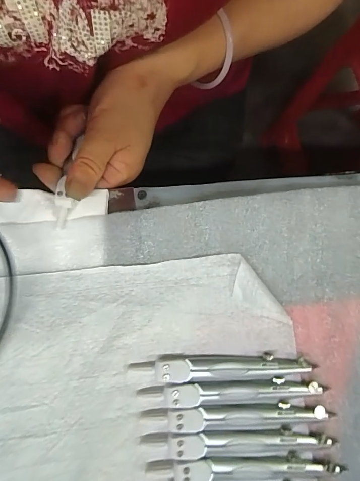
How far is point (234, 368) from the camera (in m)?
0.212
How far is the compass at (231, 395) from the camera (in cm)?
21.4
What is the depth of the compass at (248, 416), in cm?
21.0
